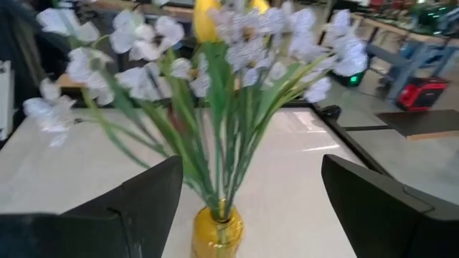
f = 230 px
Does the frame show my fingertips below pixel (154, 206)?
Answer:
No.
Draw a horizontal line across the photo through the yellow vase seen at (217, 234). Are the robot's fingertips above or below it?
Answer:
The robot's fingertips appear above the yellow vase seen at (217, 234) in the photo.
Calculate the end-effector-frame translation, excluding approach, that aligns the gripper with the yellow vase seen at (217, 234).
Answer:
About 2.3 cm left and 14.7 cm down.
